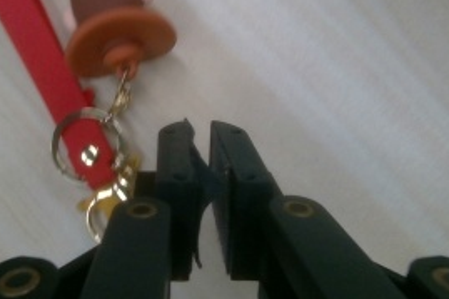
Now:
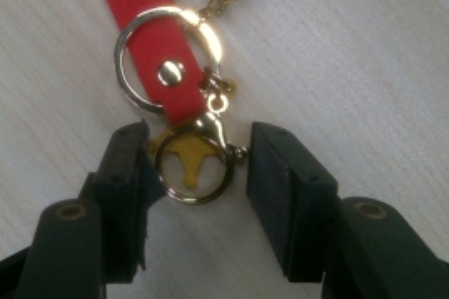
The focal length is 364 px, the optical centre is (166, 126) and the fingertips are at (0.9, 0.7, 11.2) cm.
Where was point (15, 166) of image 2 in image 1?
out of view
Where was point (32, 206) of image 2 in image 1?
[3, 253]
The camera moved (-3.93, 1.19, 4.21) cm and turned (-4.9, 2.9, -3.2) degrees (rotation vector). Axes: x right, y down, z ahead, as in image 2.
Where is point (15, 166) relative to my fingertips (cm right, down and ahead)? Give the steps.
Same point in image 1: out of view, so can't triangulate
Estimated depth ≈ 11.8 cm
Right of the camera = (x − centre x) × depth / focal length = (15 − 166) × 11.8 / 364 = -4.9 cm
Down from the camera = (y − centre y) × depth / focal length = (166 − 126) × 11.8 / 364 = 1.3 cm
From the fingertips = (right, down, depth) − fingertips = (-4.9, 1.3, 11.8) − (0.9, 0.7, 11.2) = (-5.8, 0.6, 0.6) cm
Between the fingers? no
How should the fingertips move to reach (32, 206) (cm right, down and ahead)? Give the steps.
Same point in image 1: (3, 253)
Lens distortion: small
With the camera's turn undone = (3, 253) rotated by (4.9, -2.9, 3.2) degrees = (-21, 212)
Disparity in x = -21 − 32 = -53 px
Pixels from centre = -21 − 166 = -187 px
Depth = (focal length × move right − pixels from centre × move ahead) / disparity = (364 × (-3.93) − (-187) × 4.21) / (-53) = (-1430.52 − (-787.27)) / (-53) = -643.25 / (-53) = 12.1 cm
Right of the camera = (x − centre x) × depth / focal length = (32 − 166) × 12.1 / 364 = -4.5 cm
Down from the camera = (y − centre y) × depth / focal length = (206 − 126) × 12.1 / 364 = 2.7 cm
From the fingertips = (right, down, depth) − fingertips = (-4.5, 2.7, 12.1) − (0.9, 0.7, 11.2) = (-5.4, 2.0, 0.9) cm
Between the fingers? no
